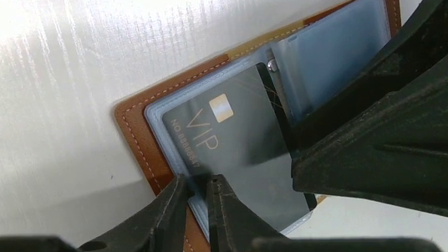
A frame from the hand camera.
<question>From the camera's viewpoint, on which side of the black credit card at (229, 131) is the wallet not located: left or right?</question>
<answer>left</answer>
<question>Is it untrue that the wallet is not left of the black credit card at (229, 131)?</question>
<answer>no</answer>
